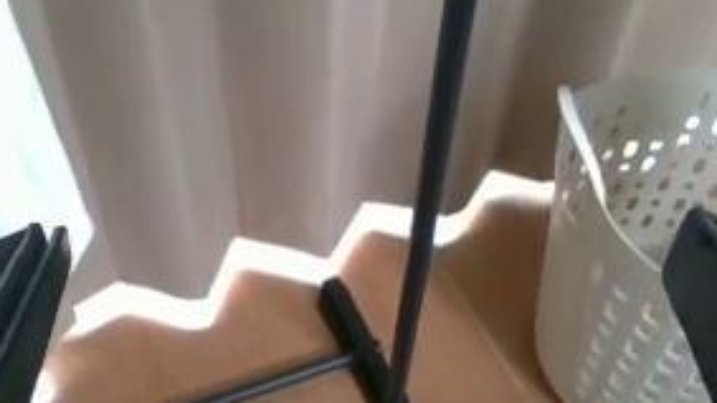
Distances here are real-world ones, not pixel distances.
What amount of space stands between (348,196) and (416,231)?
381mm

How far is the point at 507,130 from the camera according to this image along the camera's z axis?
3.950ft

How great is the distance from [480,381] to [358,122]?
0.363 m

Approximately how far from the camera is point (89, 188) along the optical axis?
93.5cm

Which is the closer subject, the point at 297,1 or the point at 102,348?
the point at 297,1

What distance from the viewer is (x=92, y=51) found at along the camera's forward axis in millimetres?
778

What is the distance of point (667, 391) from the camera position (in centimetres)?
85.9

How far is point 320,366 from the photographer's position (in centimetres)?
104.1

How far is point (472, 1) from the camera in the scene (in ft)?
1.884

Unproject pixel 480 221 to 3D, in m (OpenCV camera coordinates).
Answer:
(0.182, 0.032, 1.269)

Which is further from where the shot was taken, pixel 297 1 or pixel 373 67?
pixel 373 67

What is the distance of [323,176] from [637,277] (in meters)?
0.395

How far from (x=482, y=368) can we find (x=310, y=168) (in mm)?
343

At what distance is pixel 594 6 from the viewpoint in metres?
1.054

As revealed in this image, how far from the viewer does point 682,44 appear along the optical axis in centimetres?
121.1

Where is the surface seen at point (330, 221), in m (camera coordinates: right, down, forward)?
(-0.037, 0.027, 1.098)

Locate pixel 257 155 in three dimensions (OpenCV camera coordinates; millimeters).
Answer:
(-124, -55, 1019)

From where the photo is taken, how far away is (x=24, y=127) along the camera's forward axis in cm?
63.1

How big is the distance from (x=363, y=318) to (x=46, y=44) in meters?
0.549

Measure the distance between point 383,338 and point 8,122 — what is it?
2.033ft
